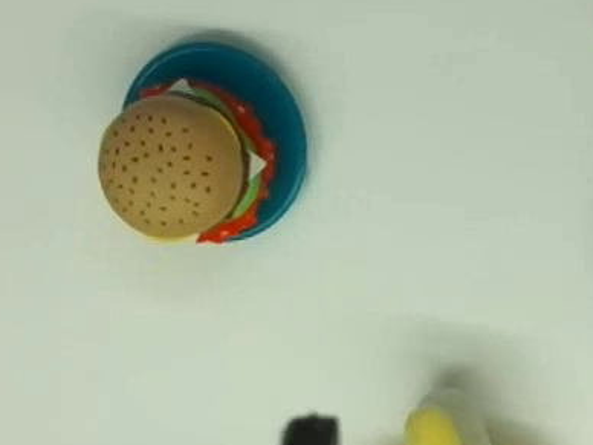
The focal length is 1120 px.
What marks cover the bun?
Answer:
Speckles
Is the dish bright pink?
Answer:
No, the dish is blue.
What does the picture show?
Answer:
A toy burger sits tilted on a blue round dish on a pale surface, with a blurry yellow-and-grey object and a dark shape at the bottom edge.
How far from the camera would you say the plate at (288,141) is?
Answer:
Roughly 0.562 metres.
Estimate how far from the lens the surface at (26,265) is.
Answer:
Roughly 0.644 metres.
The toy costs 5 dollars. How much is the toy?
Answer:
5 dollars
